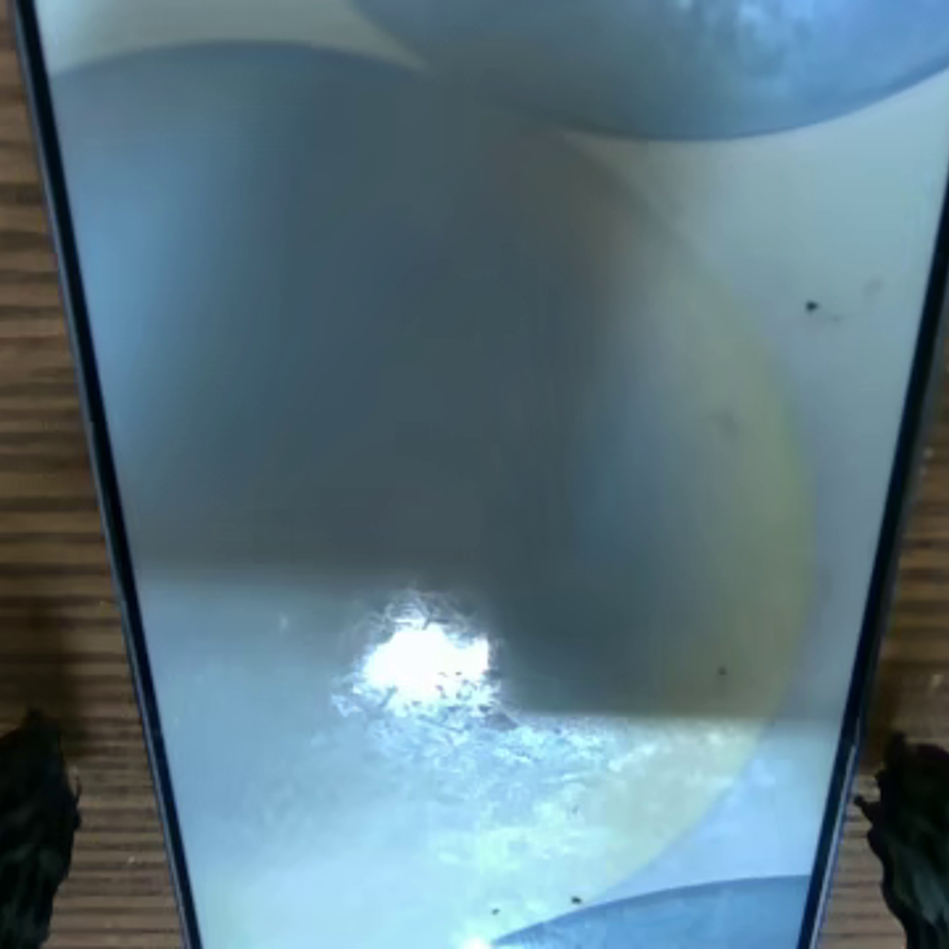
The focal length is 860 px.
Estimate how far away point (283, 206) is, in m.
0.077
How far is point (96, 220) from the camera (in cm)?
7.8
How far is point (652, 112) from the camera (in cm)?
7.4
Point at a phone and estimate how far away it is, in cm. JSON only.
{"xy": [507, 254], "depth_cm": 7.9}
